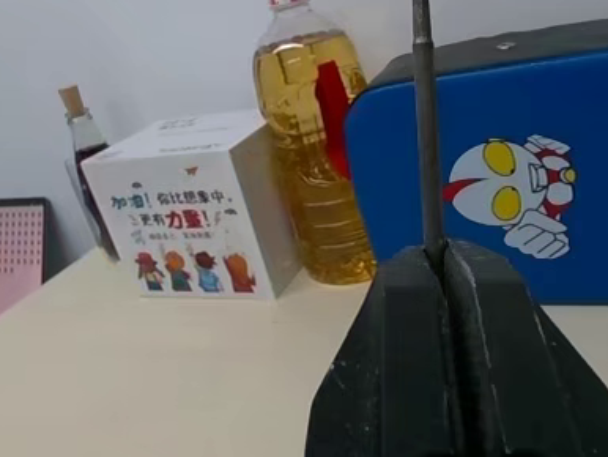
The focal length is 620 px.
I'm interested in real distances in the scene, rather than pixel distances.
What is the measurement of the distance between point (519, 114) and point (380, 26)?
21.2 centimetres

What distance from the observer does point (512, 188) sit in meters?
0.433

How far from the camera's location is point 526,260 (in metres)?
0.454

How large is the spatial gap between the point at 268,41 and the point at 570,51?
0.881ft

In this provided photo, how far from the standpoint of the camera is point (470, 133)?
0.431 m

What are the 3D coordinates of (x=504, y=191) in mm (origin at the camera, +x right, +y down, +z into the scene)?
(146, -27, 437)

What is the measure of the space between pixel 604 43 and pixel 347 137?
19.7 cm

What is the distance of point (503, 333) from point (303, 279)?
0.540 m

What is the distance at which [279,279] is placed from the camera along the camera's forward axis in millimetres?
590

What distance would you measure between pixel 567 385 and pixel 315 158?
488mm

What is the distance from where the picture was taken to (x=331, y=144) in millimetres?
535

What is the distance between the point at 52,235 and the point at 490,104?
70.8 centimetres

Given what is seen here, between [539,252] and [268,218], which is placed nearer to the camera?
[539,252]

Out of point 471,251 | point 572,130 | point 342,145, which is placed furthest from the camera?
point 342,145

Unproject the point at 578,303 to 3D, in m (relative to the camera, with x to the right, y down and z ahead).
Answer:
(0.210, 0.057, 0.455)

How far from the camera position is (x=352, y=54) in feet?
1.759

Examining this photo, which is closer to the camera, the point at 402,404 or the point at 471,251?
the point at 402,404

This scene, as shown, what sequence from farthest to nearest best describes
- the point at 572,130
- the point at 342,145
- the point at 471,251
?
the point at 342,145, the point at 572,130, the point at 471,251

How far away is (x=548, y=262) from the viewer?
1.463 feet

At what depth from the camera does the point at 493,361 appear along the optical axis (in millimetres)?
64

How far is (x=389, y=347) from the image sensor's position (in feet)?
0.224

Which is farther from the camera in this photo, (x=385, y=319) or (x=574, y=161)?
(x=574, y=161)

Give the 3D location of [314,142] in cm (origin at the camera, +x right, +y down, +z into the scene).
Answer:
(1.0, -7.6, 54.2)
